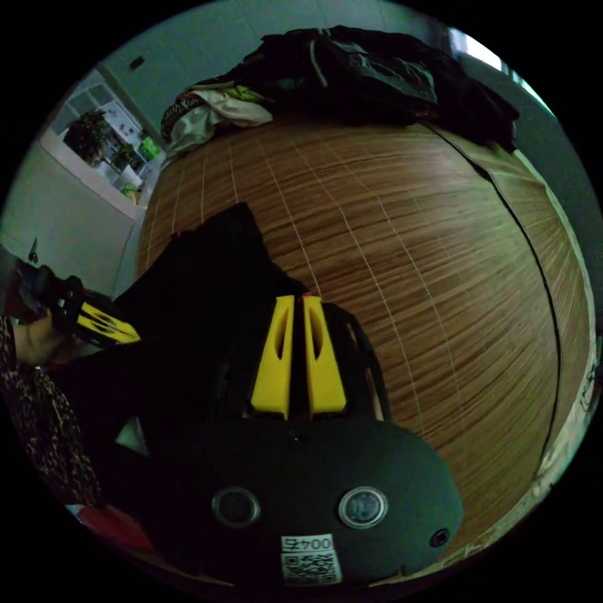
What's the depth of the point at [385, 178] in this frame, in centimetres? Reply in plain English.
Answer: Seen from the camera, the point at [385, 178] lies at a depth of 19.6 centimetres.
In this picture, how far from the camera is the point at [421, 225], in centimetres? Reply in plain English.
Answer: The point at [421, 225] sits 17.3 centimetres from the camera.
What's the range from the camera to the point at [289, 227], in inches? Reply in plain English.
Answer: The point at [289, 227] appears at a camera distance of 7.9 inches.
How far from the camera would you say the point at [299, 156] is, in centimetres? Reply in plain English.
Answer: The point at [299, 156] lies at roughly 23.3 centimetres from the camera.
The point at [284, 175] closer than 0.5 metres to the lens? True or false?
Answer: true
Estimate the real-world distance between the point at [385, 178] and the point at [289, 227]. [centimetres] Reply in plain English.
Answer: Taking depth into account, the point at [385, 178] and the point at [289, 227] are 16.1 centimetres apart.
